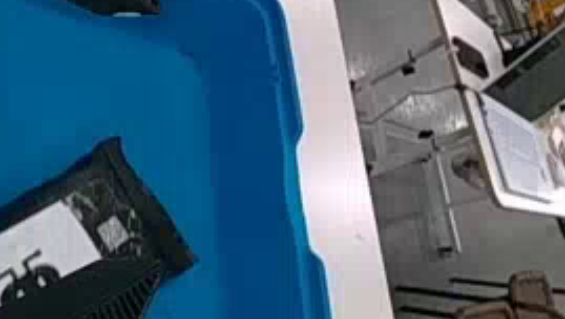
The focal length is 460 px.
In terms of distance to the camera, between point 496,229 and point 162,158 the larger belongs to point 496,229.
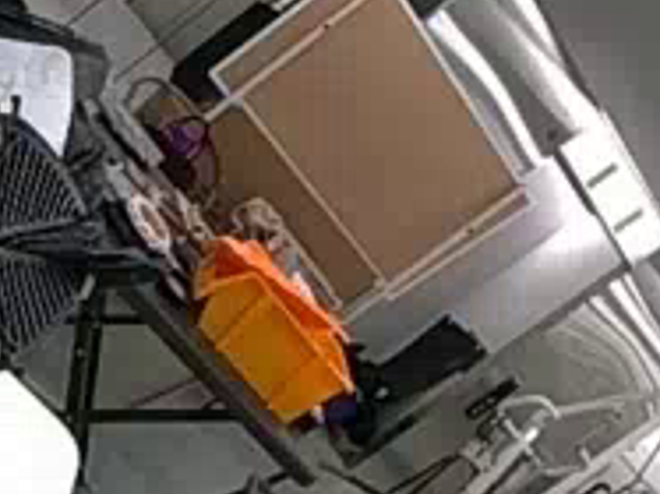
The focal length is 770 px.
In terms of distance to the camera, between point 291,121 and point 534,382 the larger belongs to point 534,382.
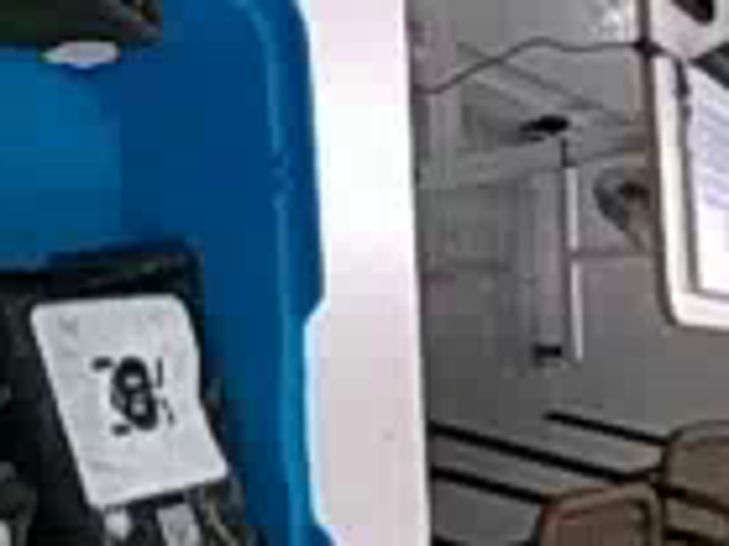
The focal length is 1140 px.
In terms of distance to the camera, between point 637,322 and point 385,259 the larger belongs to point 637,322.
